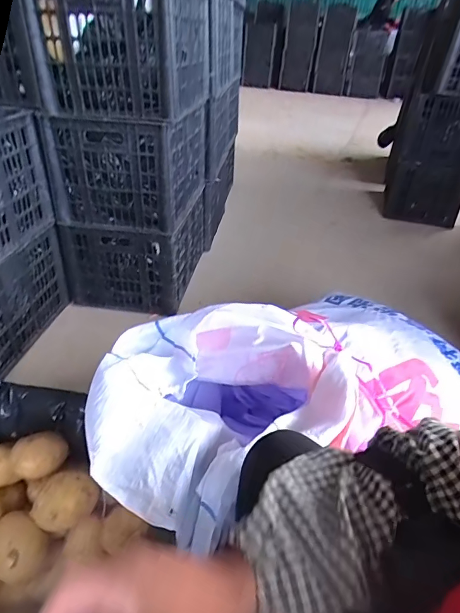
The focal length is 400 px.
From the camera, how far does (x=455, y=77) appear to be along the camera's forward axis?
164.8 centimetres

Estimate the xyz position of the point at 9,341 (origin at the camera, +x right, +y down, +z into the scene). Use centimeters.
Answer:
(-56.9, 9.0, 103.3)

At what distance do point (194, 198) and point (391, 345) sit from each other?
35.28 inches

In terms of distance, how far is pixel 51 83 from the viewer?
3.073ft

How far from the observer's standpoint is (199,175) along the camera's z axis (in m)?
1.394

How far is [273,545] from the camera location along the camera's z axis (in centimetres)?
25.2

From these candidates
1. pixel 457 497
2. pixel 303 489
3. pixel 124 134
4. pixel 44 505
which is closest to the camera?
pixel 457 497

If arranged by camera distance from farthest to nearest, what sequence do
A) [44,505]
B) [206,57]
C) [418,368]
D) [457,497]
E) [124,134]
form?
[206,57]
[124,134]
[418,368]
[44,505]
[457,497]

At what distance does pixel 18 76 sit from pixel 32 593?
108.3 centimetres

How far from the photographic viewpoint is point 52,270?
1.155 metres

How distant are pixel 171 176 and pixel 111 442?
0.755 meters

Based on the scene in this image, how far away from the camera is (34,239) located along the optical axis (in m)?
1.071

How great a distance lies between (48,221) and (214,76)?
72.9 centimetres

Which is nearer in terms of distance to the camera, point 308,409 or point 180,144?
point 308,409

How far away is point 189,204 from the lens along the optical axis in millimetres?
1308

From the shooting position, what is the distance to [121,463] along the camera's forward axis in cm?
49.0

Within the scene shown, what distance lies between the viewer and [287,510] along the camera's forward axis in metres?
0.279

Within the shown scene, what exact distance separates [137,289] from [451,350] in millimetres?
860

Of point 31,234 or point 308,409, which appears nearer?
point 308,409

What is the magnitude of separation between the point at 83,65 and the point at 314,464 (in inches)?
38.60

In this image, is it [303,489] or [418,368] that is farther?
[418,368]

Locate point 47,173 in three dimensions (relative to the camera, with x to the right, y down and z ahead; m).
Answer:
(-0.482, -0.350, 1.057)

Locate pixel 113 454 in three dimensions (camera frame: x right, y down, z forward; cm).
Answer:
(-14.3, 18.2, 49.2)
